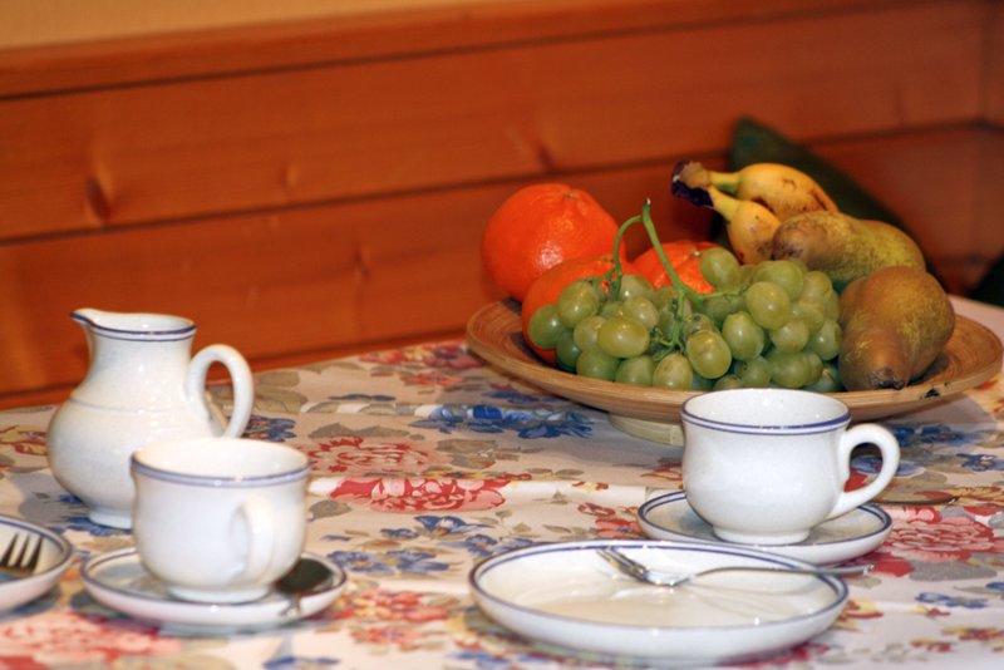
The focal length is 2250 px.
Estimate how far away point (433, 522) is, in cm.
129.3
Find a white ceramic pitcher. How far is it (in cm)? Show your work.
Pixel: (136, 404)
Opposite edges: (68, 489), (193, 324)
Apparent size = sqrt((193 - 68)^2 + (489 - 324)^2) = 207 px
Physical size: about 11.6 cm
Distance from the camera = focal length * physical size / apparent size = 2250 * 11.6 / 207 = 126.1 cm
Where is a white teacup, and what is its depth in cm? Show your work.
Pixel: (774, 462)
Opposite edges: (684, 462), (897, 462)
Apparent size = 897 - 684 = 213 px
Physical size: about 11.5 cm
Distance from the camera = focal length * physical size / apparent size = 2250 * 11.5 / 213 = 121.5 cm
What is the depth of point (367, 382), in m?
1.640
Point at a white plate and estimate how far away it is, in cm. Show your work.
Pixel: (191, 616)
Opposite edges: (85, 589), (326, 606)
Apparent size = sqrt((326 - 85)^2 + (606 - 589)^2) = 242 px
Physical size: about 11.8 cm
Distance from the camera = focal length * physical size / apparent size = 2250 * 11.8 / 242 = 109.7 cm
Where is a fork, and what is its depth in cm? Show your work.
Pixel: (679, 580)
Opposite edges: (596, 550), (870, 570)
Apparent size = sqrt((870 - 596)^2 + (570 - 550)^2) = 275 px
Physical size: about 14.1 cm
Distance from the camera = focal length * physical size / apparent size = 2250 * 14.1 / 275 = 115.4 cm
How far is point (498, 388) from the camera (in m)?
1.620
